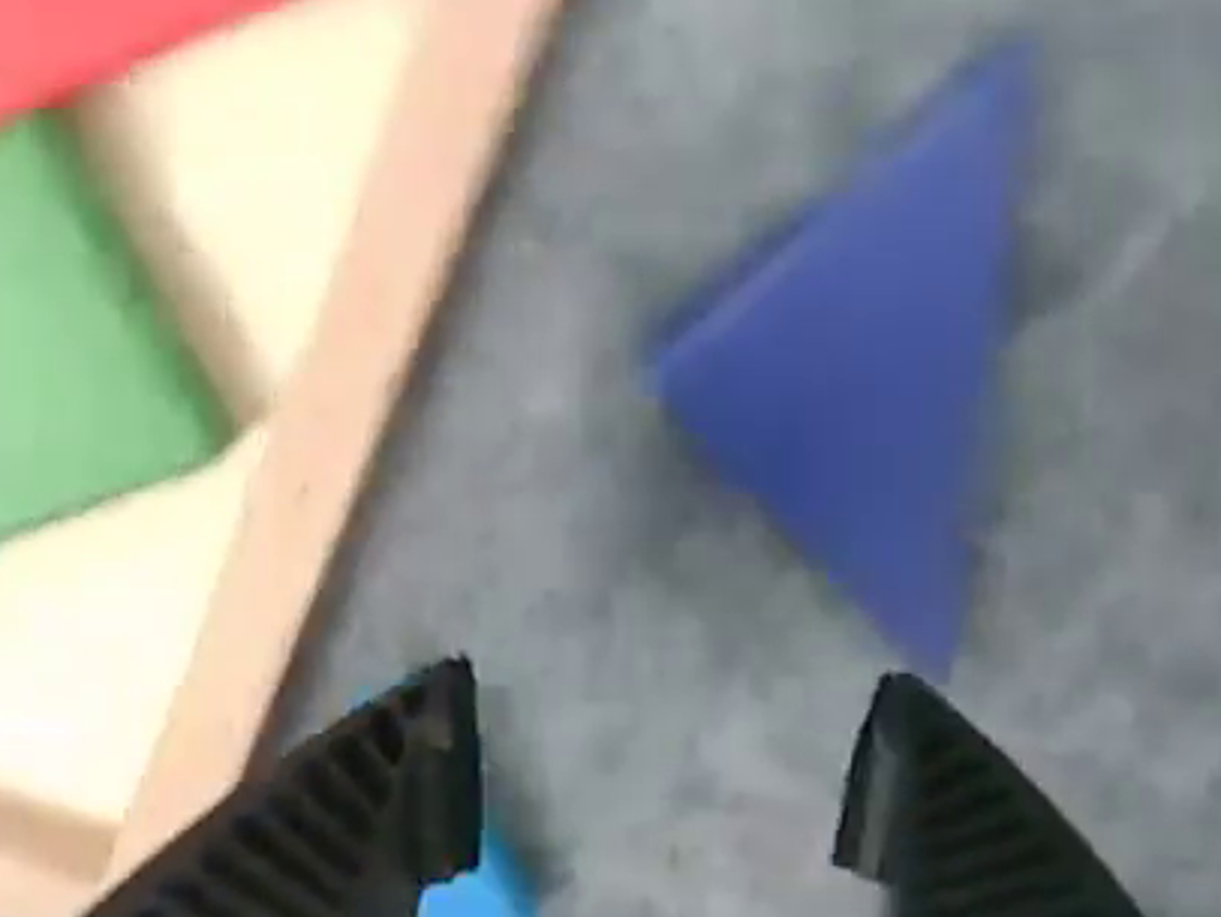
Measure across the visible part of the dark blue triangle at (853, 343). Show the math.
Actual size ~ 3.0 cm
Endpoints: (690, 319), (993, 365)
Size in the image = sqrt((993 - 690)**2 + (365 - 319)**2) = 306 px
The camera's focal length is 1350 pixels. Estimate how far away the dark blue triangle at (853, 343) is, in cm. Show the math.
Distance from the camera = focal length * actual size / size in the image = 1350 * 3.0 / 306 = 13.2 cm
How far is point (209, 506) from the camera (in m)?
0.140
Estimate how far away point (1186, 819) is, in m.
0.156
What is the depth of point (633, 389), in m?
0.138
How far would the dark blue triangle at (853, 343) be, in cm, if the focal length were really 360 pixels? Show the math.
Distance from the camera = focal length * actual size / size in the image = 360 * 3.0 / 306 = 3.5 cm
